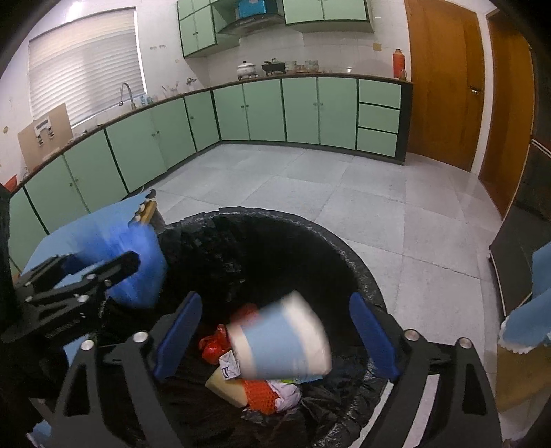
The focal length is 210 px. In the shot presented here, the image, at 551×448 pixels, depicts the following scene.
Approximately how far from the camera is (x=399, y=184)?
1.368 metres

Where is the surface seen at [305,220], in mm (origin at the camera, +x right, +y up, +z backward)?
(40, 19, -284)

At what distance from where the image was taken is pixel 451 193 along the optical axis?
1.245 m

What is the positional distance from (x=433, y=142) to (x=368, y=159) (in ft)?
3.003

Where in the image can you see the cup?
(279,341)

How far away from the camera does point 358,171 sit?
1.556 meters

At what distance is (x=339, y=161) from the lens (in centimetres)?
172.5

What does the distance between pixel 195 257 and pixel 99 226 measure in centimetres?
31.3

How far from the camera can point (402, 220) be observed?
106.7 centimetres

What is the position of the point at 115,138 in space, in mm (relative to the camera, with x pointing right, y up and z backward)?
(-1401, 835, -1300)

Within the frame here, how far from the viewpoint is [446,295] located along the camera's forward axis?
2.223ft

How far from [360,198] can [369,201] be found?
0.065 m

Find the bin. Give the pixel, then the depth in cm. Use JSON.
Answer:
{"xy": [361, 276], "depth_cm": 20.5}

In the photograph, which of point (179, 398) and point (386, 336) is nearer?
point (386, 336)

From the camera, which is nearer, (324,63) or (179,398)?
(179,398)

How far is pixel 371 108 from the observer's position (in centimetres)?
143.7

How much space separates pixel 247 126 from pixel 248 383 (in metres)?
2.425

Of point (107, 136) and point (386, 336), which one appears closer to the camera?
point (386, 336)

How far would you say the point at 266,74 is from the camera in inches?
74.57
